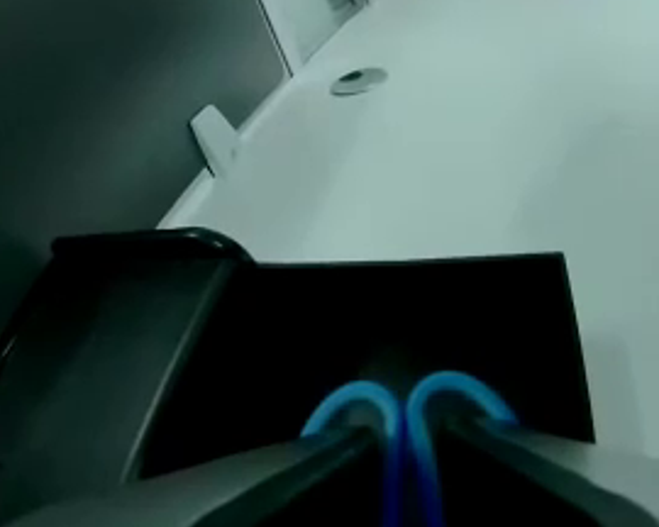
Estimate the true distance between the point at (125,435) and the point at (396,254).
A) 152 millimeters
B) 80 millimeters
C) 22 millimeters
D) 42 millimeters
A)
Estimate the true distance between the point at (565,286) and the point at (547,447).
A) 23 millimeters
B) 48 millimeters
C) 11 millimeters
B)
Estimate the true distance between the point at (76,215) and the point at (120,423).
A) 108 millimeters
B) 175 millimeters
B)
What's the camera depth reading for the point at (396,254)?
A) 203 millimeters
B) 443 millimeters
A)
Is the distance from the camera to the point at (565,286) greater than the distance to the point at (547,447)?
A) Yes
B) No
A)
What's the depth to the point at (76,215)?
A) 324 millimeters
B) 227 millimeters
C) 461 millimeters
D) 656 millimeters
B)
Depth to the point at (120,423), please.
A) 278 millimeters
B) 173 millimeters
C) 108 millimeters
C)
